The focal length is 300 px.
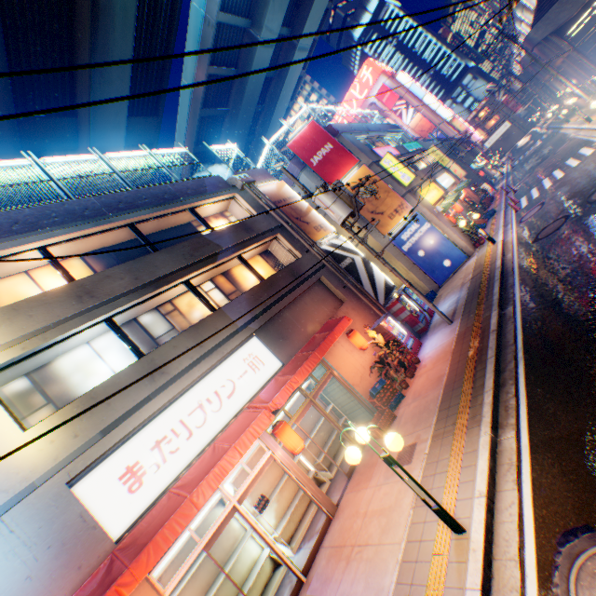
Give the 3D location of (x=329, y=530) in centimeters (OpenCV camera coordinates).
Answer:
(82, 612, 785)

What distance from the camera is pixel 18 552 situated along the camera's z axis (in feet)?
17.1

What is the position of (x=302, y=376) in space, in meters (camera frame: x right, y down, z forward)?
(0.13, 2.40, 9.07)

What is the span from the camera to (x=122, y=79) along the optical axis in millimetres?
19625

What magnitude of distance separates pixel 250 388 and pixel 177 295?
14.7ft

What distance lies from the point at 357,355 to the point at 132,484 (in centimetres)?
844

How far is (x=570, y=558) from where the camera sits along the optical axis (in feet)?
12.1

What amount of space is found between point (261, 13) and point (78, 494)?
102 ft

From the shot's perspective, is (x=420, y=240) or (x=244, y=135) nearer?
(x=420, y=240)

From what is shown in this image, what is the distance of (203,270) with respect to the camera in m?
11.1

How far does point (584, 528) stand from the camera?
12.4 ft

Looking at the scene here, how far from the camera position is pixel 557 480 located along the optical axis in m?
4.49

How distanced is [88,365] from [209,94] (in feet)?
88.0

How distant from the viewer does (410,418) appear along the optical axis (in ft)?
29.6

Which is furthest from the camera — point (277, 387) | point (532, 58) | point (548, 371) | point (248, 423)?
point (532, 58)

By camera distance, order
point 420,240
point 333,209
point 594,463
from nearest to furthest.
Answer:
point 594,463, point 333,209, point 420,240

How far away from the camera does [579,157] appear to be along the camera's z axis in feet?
56.8

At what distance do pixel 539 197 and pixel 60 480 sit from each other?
24.1 metres

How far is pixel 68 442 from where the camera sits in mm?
6371

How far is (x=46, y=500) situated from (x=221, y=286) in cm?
804

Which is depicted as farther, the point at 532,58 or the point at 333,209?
the point at 532,58

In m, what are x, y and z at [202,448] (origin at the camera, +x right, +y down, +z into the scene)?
(-2.48, 3.90, 7.73)

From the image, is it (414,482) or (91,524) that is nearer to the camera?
(414,482)
